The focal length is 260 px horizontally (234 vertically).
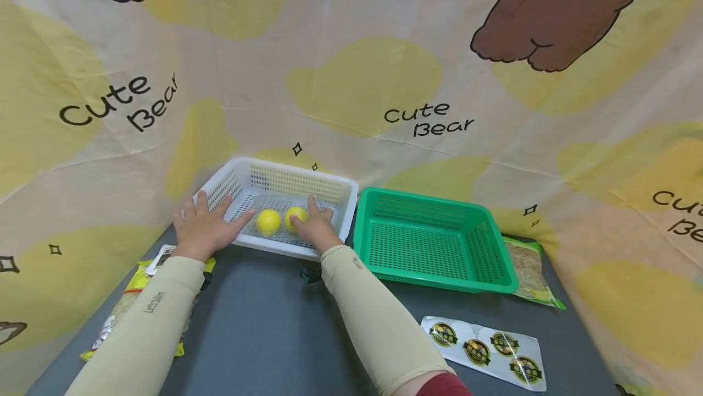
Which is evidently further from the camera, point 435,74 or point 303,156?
point 303,156

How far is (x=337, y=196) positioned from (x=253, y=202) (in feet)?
0.775

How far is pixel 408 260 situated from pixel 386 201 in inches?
7.07

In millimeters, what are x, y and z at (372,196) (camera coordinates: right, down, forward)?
(45, -2, 691)

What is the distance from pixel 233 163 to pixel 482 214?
67.7 centimetres

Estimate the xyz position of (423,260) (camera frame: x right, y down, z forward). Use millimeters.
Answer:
(178, 182, 673)

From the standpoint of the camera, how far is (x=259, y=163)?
0.707 metres

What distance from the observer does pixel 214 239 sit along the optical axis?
1.539 ft

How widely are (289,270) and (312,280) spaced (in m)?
0.147

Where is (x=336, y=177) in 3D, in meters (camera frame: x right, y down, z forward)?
(-0.052, -0.060, 0.701)

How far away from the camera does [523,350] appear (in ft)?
1.714

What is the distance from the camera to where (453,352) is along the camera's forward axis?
51.0 centimetres

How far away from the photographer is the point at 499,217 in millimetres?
737

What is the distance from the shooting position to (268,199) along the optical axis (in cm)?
74.1

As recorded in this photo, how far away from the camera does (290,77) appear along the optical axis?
53.0 cm

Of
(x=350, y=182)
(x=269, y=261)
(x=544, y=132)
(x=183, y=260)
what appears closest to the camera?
(x=183, y=260)

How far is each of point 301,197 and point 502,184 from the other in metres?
0.546

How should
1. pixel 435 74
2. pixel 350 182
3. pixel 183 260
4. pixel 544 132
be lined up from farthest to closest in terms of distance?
pixel 350 182
pixel 544 132
pixel 435 74
pixel 183 260

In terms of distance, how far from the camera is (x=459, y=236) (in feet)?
2.429

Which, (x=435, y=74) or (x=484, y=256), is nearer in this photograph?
(x=435, y=74)

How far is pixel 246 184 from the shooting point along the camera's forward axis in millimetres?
740

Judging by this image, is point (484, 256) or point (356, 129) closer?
point (356, 129)

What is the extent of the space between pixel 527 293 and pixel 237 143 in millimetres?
817
